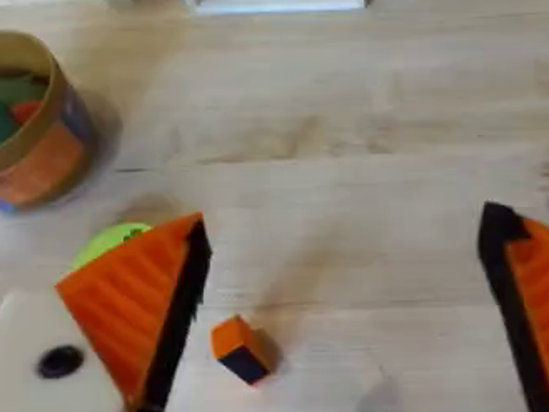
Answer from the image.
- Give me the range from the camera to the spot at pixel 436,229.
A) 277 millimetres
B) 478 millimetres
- B
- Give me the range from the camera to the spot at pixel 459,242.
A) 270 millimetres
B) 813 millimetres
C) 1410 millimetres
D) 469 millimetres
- D
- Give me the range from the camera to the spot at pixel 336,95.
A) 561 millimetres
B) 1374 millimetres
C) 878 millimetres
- A
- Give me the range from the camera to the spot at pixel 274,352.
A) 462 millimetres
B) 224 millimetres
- A
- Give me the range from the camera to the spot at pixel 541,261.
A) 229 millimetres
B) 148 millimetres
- B
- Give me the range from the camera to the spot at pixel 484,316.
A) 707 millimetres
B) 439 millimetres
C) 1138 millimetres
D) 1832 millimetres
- B
